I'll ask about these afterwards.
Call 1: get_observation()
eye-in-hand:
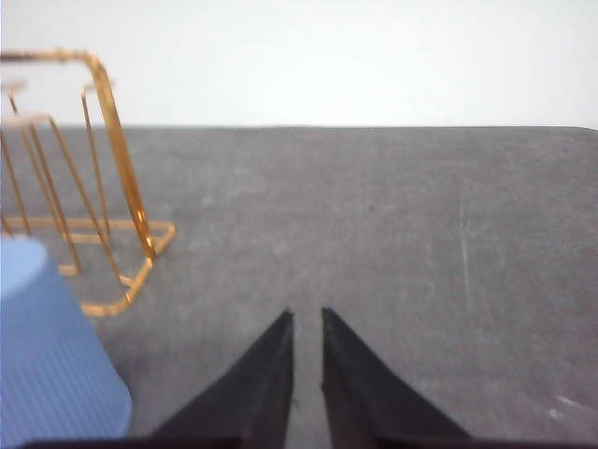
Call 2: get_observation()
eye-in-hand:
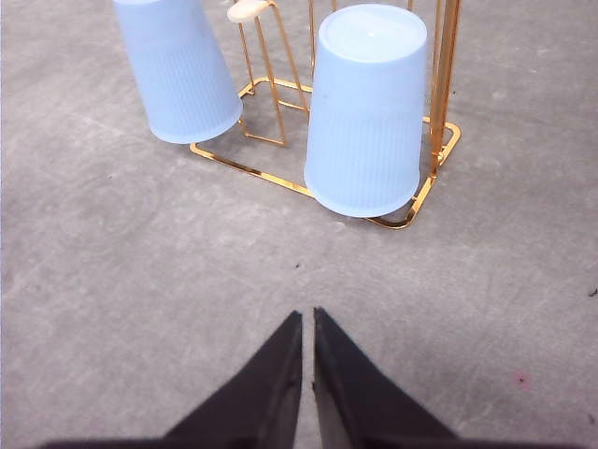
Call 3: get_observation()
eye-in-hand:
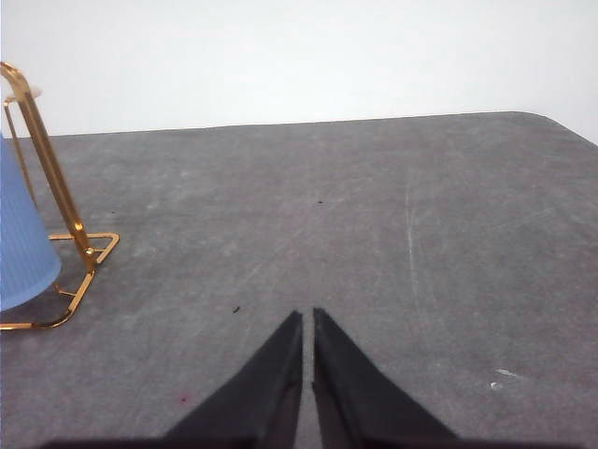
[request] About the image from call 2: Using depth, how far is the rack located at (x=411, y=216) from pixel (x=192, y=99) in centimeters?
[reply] 19.2
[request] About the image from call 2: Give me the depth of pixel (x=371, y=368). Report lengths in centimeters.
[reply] 9.0
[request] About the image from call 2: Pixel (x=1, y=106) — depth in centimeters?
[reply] 51.1
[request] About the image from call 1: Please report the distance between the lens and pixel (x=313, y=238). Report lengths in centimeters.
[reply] 40.5
